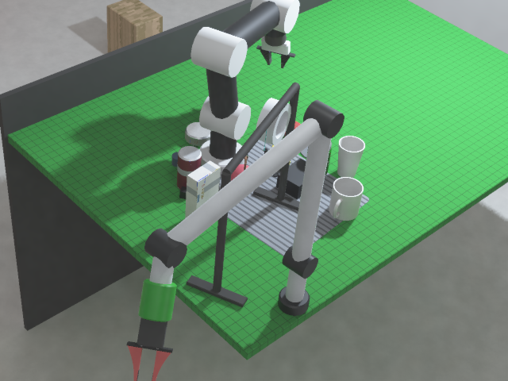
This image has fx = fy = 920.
In terms of depth, which comes first from the camera: the spot at pixel (486, 128) or the mug at (345, 198)? Use a full sentence.
Comparing the spot at pixel (486, 128) and the mug at (345, 198), the smaller distance from the camera belongs to the mug at (345, 198).

Based on this photo, what's the distance between the cup at (349, 155) and the box at (202, 186)? Use a full sentence.
The real-world distance between the cup at (349, 155) and the box at (202, 186) is approximately 0.48 m.

Is the spot at pixel (261, 368) or the cup at (349, 155) the nearer one? Use a full sentence.
Looking at the spot at pixel (261, 368) and the cup at (349, 155), the camera sits closer to the cup at (349, 155).

How far away from the viewer does the spot at pixel (264, 302) sit? Use a full sentence.
The spot at pixel (264, 302) has a depth from the camera of 2.33 m.

distance from camera to the box at (202, 186)? Use a full sentence.
Measured from the camera, the box at (202, 186) is 2.43 m away.

Does the spot at pixel (241, 166) sit beyond the 5 m mark from the camera?
nope

What is the distance between the camera and the spot at pixel (219, 249)? Use a full sentence.
From the viewpoint of this photo, the spot at pixel (219, 249) is 2.22 m away.

